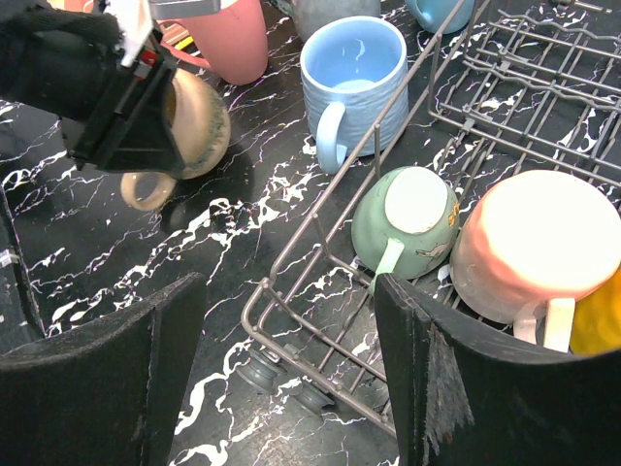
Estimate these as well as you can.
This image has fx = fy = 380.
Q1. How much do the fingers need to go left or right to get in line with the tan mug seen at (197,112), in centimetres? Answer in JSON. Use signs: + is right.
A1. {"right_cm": -8.7}

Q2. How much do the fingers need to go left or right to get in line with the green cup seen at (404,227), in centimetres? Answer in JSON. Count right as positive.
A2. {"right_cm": 7.4}

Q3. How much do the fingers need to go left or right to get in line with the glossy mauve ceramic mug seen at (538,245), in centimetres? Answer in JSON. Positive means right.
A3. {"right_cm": 13.9}

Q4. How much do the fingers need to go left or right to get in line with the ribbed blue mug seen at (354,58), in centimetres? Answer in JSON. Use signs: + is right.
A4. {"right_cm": 5.5}

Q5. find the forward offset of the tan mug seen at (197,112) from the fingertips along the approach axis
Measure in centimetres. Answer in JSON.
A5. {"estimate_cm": 21.2}

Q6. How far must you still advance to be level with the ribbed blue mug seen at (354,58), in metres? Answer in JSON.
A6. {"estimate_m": 0.285}

